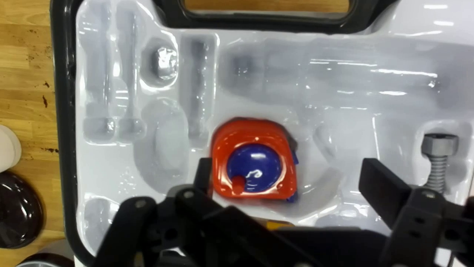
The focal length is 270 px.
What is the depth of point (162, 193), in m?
0.200
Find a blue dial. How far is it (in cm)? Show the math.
Location: (253, 159)
Edge pixels: (234, 151), (274, 183)
Span in the image = √((274 - 234)² + (183 - 151)²) = 51 px
Actual span ≈ 3.4 cm
Depth = focal length · actual span / span in the image = 270 · 3.4 / 51 = 18.0 cm
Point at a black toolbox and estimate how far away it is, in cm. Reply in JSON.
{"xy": [61, 130], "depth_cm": 20.3}
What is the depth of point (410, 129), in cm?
17.6
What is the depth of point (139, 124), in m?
0.195
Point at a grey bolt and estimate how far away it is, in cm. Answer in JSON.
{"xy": [439, 159], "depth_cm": 16.7}
